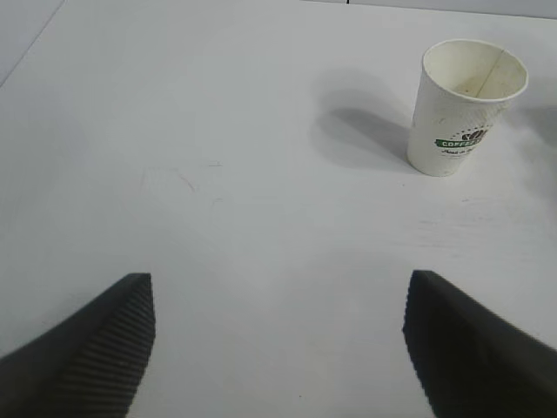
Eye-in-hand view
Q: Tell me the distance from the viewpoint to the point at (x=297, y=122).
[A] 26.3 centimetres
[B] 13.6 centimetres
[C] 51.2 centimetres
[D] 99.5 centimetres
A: [C]
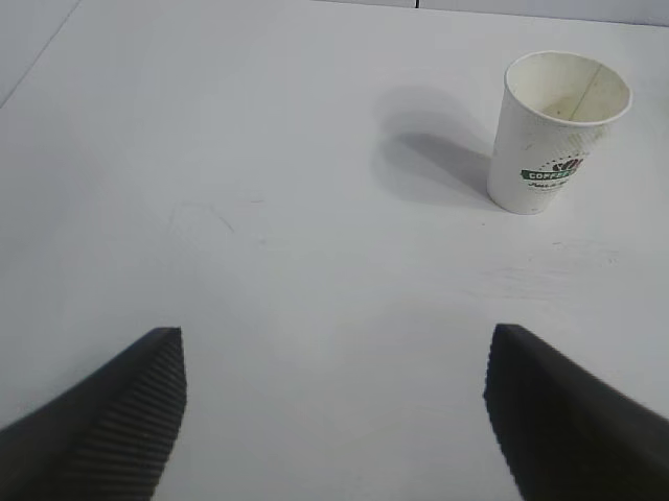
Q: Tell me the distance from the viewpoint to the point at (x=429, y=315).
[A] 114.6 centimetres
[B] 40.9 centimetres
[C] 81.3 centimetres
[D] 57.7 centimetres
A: [B]
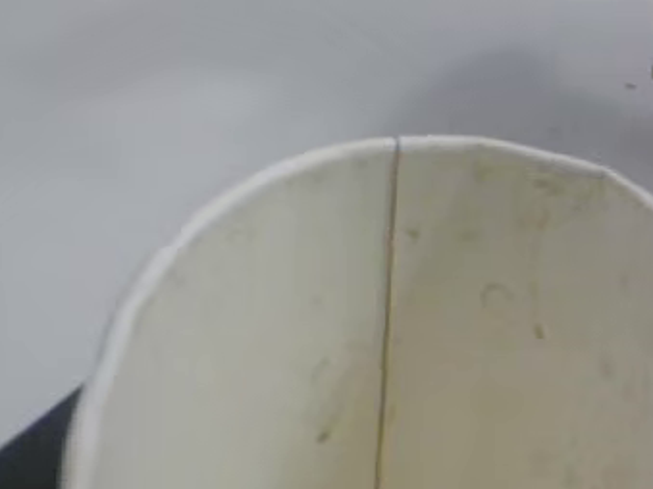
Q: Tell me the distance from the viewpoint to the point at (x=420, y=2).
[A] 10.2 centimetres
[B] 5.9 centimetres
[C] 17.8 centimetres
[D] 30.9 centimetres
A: [D]
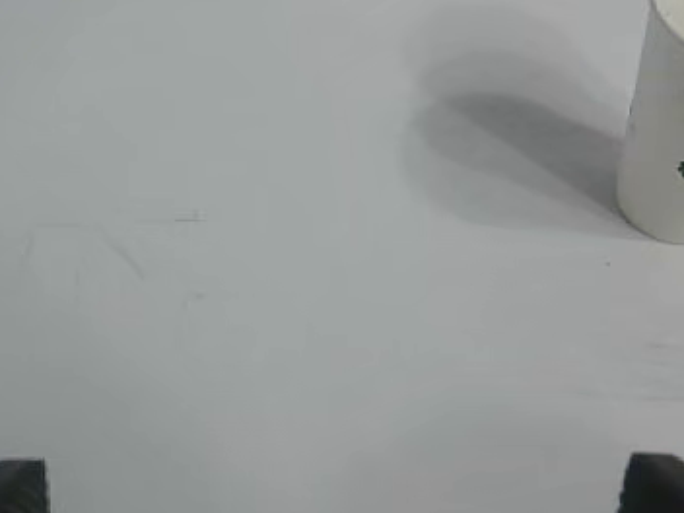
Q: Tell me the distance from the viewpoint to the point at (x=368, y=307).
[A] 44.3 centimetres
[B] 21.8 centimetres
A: [A]
